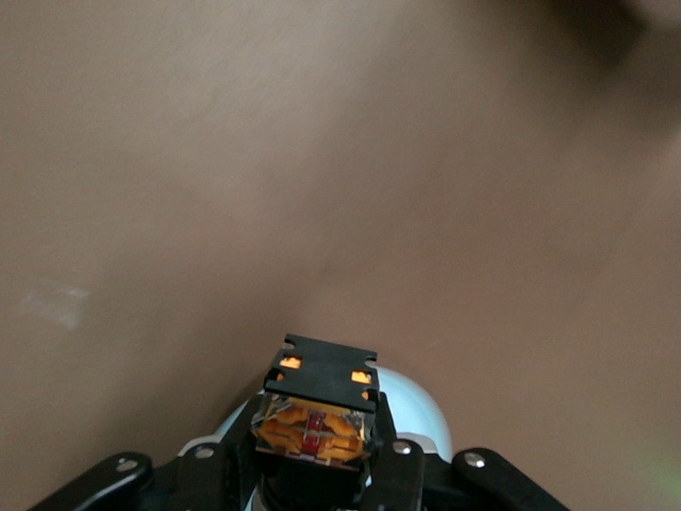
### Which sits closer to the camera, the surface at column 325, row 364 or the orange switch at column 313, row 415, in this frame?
the orange switch at column 313, row 415

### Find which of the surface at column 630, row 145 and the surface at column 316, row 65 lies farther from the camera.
the surface at column 630, row 145

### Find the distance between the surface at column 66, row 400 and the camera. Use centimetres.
about 25.1 cm

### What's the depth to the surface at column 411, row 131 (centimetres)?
about 28.2 cm

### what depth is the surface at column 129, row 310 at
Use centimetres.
about 25.2 cm

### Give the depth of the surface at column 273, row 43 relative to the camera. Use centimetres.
about 24.9 cm

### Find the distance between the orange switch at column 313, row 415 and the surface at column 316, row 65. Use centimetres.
about 21.7 cm

